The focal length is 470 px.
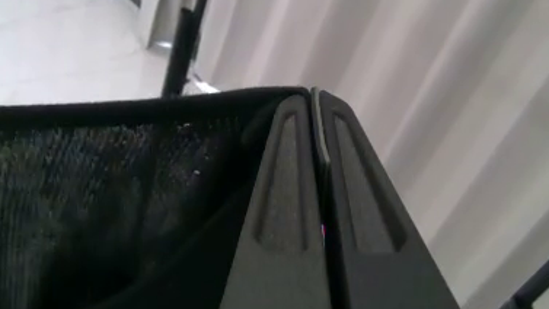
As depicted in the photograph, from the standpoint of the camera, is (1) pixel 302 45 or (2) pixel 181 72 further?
(1) pixel 302 45

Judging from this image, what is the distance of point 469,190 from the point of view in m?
1.381

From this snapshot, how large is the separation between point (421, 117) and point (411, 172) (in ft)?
0.624

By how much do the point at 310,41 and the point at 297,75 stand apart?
0.137 m

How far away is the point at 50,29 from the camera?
77.94 inches

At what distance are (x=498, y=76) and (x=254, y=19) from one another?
960 millimetres

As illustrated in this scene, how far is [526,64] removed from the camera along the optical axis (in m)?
1.181

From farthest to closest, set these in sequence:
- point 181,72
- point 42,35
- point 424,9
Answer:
point 42,35 > point 424,9 > point 181,72

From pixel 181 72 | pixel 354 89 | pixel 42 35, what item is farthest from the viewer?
pixel 42 35

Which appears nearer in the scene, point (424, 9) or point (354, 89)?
point (424, 9)

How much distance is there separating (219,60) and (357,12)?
704mm

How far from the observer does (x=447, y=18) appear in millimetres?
1294

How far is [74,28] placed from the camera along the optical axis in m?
2.051

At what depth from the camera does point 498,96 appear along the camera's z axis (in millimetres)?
1253

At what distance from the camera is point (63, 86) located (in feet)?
5.748

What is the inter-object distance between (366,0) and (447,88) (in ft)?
1.241

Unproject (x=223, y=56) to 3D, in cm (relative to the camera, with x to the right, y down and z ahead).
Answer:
(-21.8, -41.6, 195.7)

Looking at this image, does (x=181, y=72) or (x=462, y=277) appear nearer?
(x=181, y=72)

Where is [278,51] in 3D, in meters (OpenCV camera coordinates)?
(0.013, -0.388, 1.746)

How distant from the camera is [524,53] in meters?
1.176

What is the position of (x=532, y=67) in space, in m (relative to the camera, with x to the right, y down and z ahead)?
(0.649, -0.219, 1.175)

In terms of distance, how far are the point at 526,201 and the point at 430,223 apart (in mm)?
304

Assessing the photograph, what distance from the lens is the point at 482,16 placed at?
4.005 ft
